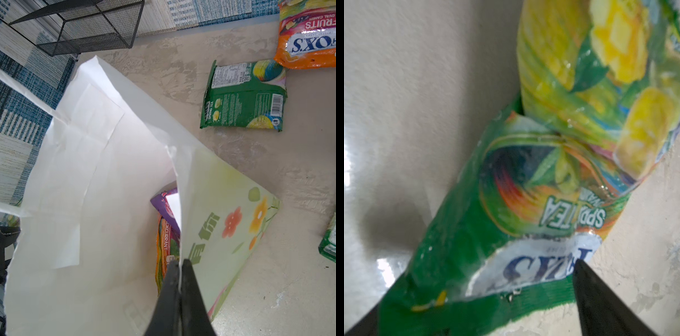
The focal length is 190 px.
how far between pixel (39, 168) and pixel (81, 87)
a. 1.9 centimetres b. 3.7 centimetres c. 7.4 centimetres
c
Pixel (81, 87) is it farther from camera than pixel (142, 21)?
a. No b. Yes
a
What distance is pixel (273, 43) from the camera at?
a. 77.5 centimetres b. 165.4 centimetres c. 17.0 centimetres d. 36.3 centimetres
d
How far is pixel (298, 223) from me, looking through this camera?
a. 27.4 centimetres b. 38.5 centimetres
a
